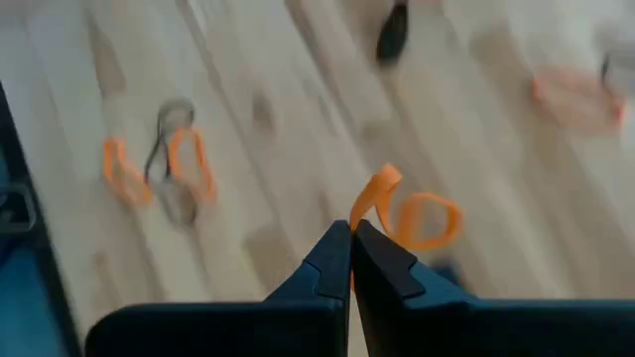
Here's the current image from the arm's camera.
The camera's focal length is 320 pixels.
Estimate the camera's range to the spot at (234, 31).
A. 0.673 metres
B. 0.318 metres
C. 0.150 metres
B.
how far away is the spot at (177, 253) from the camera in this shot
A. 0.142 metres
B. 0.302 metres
B.
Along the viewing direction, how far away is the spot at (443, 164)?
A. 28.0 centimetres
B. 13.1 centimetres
A.
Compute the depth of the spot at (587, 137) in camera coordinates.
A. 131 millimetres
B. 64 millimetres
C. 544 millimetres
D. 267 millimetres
D.
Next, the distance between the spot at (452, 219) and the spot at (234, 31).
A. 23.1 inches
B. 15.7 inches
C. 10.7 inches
C.
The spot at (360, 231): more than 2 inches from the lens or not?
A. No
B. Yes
B.
